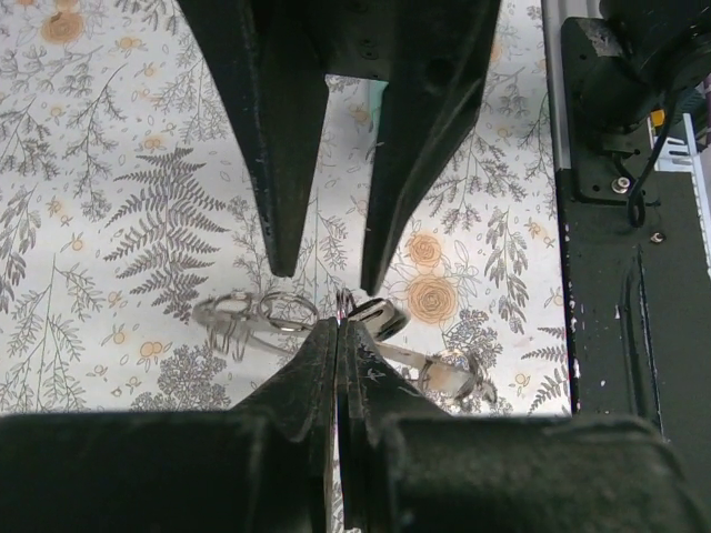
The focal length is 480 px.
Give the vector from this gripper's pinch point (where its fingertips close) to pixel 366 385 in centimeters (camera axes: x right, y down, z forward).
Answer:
(0.6, 0.2, -5.9)

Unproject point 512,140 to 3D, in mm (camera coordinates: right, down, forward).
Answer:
(142, -114, 434)

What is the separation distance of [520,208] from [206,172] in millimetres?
272

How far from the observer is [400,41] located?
110 mm

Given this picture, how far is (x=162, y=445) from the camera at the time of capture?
0.103 feet

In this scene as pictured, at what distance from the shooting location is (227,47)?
12.2cm

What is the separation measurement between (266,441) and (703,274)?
1.522 ft

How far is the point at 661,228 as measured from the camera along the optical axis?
40.6 cm

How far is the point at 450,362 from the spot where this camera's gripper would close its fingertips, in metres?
0.24

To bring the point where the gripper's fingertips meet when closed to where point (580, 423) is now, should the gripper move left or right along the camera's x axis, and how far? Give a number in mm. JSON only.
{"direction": "right", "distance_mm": 19}

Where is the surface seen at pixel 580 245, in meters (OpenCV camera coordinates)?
(0.189, -0.017, 0.401)

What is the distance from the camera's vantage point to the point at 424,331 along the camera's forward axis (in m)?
0.37

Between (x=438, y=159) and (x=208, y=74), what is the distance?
1.172 ft

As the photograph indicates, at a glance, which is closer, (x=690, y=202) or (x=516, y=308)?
(x=516, y=308)

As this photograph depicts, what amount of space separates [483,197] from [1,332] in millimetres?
401

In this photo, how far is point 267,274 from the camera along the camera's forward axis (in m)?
0.38

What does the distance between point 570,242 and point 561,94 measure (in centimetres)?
15.0

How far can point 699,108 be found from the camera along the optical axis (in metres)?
0.45

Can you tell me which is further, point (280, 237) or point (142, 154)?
point (142, 154)

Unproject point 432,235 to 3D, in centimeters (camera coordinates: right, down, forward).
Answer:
(6.4, -2.5, 40.0)

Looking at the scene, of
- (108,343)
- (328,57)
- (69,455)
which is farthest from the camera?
(108,343)

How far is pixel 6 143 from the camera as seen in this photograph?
0.41 meters

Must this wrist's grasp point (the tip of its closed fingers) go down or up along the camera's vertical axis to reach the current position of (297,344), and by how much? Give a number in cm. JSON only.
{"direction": "down", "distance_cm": 4.0}

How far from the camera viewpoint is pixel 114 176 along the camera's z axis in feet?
1.33

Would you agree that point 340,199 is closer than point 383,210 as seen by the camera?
No

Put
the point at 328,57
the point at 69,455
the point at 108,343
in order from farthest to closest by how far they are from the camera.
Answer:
1. the point at 108,343
2. the point at 328,57
3. the point at 69,455

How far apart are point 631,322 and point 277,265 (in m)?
0.33
